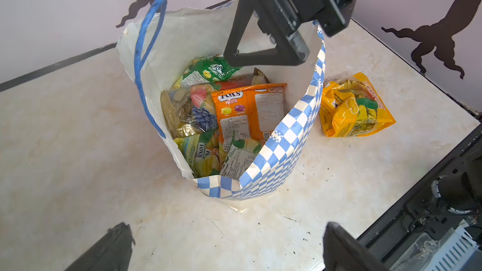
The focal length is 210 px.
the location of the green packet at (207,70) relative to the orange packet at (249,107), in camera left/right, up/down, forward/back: 2.9 inches to the left, 2.7 inches up and 1.5 inches forward
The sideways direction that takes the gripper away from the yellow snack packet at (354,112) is left.
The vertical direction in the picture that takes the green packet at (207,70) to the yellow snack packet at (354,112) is down.
